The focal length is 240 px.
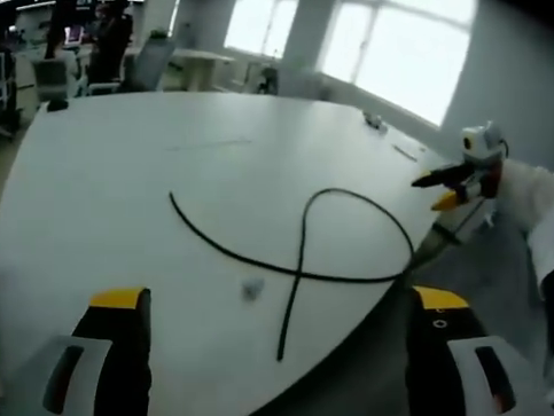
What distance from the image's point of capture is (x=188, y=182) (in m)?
0.489

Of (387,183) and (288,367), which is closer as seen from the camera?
(288,367)

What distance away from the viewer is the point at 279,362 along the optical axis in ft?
0.834

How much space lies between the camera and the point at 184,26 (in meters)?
4.189

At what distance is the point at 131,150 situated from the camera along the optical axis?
519 mm

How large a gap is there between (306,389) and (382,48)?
2792 mm

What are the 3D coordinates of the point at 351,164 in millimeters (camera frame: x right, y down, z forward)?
(265, -151, 822)

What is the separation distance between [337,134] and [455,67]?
1721 millimetres

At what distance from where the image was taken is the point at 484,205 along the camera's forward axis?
170.0 centimetres

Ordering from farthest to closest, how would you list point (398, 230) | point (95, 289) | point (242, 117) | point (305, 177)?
point (242, 117) > point (305, 177) > point (398, 230) > point (95, 289)

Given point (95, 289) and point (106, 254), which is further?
point (106, 254)

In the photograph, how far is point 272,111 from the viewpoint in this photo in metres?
1.114

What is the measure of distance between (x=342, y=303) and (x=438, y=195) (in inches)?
30.87

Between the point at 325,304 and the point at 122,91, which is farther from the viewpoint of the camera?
the point at 122,91

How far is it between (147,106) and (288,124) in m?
0.596

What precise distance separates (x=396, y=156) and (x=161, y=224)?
112.4 centimetres

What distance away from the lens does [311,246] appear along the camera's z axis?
1.437ft

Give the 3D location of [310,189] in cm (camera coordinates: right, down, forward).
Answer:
(8.3, -4.5, 60.1)

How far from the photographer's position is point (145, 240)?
339 mm

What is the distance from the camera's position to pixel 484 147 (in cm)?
28.7

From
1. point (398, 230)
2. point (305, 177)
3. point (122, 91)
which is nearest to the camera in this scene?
point (398, 230)

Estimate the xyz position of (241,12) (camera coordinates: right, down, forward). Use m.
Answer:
(-0.620, -3.315, 3.114)

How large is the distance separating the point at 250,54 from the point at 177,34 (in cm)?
282.4
